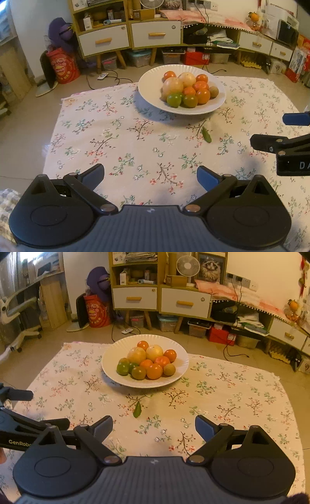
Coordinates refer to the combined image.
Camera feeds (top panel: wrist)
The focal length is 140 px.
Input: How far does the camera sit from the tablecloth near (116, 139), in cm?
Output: approx. 28.3 cm
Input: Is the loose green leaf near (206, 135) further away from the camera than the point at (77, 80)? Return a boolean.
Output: false
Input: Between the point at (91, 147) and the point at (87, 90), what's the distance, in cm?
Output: approx. 85.2 cm
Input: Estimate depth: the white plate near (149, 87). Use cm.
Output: approx. 33.8 cm
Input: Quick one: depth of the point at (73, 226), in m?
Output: approx. 0.043 m
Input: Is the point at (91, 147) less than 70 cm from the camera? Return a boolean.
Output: true
